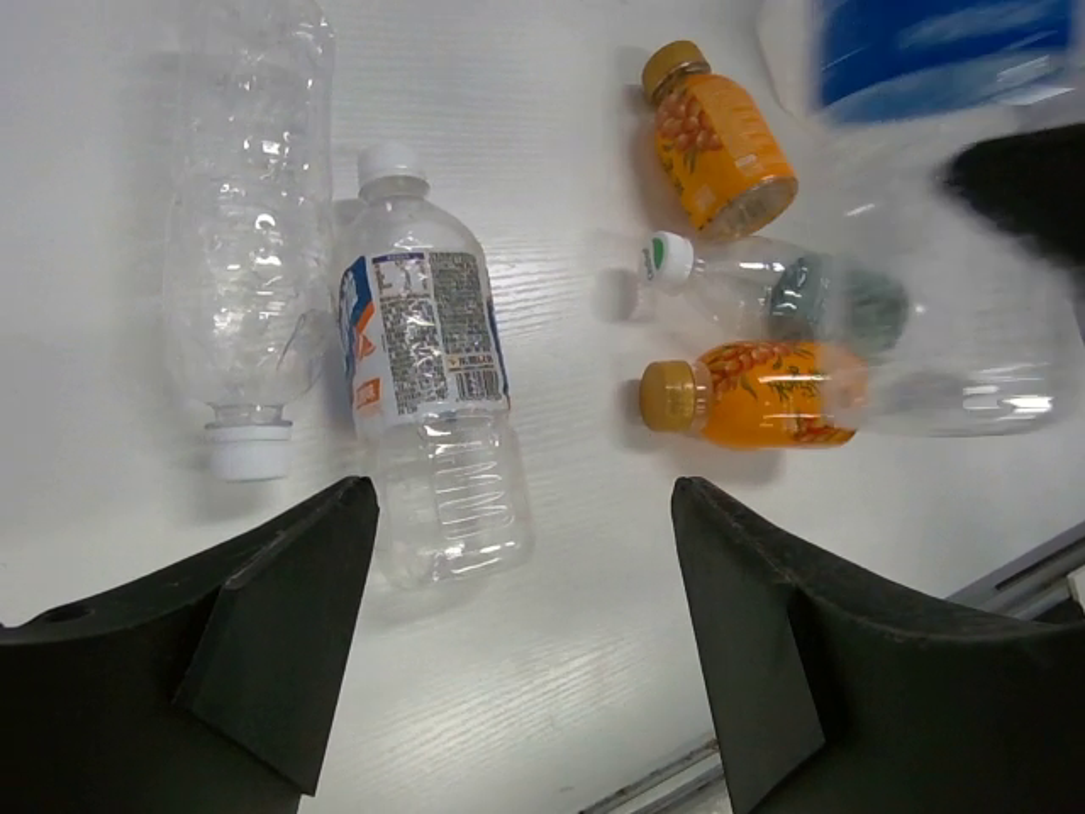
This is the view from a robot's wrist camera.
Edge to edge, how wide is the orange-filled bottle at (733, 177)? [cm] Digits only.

6.0

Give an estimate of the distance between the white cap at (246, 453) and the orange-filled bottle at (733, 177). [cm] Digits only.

28.2

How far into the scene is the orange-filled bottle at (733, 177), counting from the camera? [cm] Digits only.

36.0

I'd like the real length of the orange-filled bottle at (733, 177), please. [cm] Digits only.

12.2

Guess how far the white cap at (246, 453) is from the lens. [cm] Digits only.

24.9

